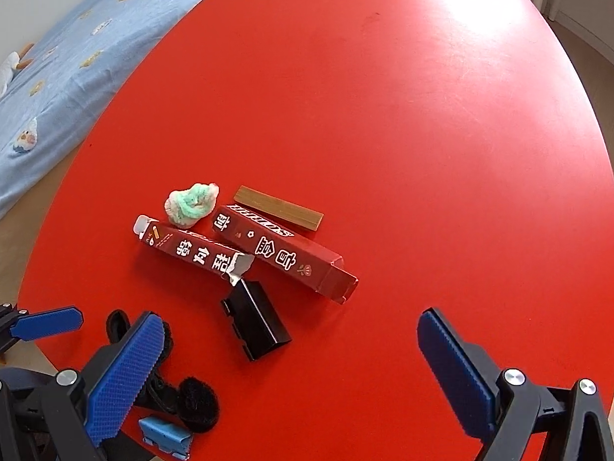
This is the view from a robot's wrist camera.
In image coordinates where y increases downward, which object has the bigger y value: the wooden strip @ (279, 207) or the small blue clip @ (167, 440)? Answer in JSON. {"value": "the small blue clip"}
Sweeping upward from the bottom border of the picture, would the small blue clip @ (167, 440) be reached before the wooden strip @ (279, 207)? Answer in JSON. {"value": "yes"}
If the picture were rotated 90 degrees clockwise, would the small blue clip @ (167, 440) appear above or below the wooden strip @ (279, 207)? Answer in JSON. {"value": "above"}
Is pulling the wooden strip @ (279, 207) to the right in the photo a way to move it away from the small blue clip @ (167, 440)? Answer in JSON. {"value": "yes"}
